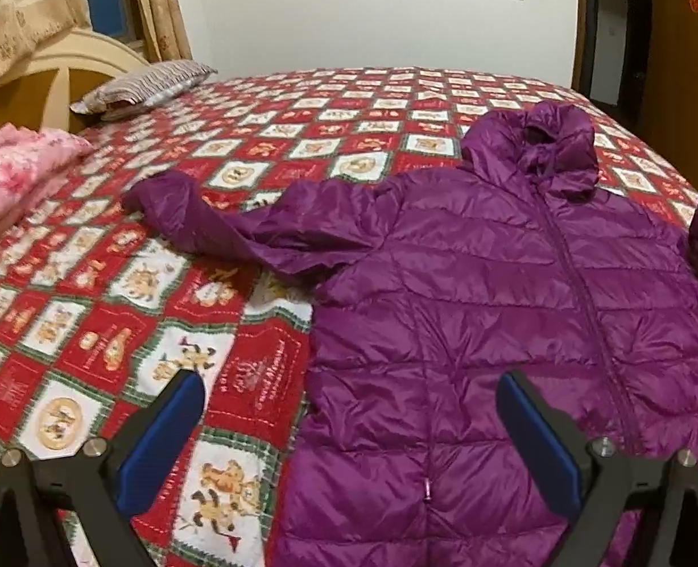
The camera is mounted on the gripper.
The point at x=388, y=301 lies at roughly 25.8 centimeters from the camera.
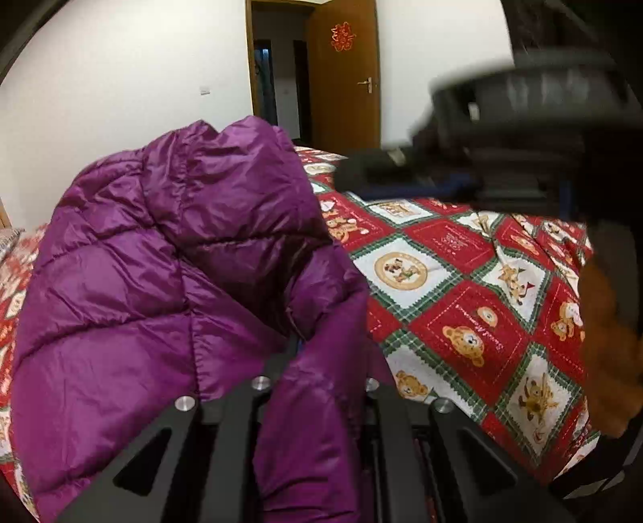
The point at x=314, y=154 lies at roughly 61.4 centimeters from the camera.
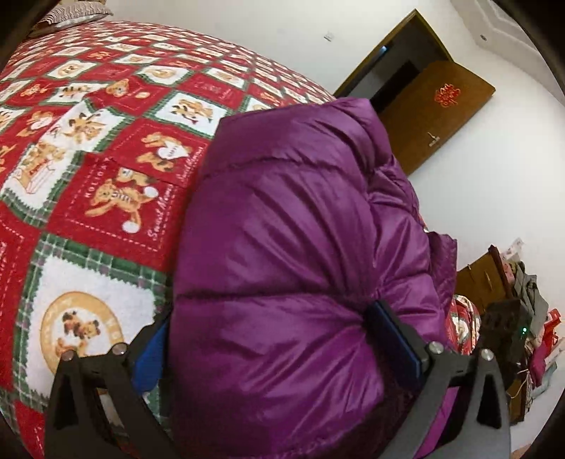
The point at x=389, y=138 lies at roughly 211.8 centimeters from the camera.
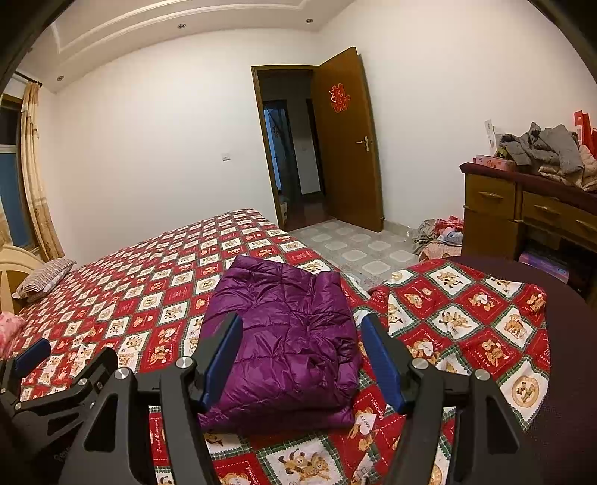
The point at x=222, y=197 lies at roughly 223.8 centimeters from the camera.
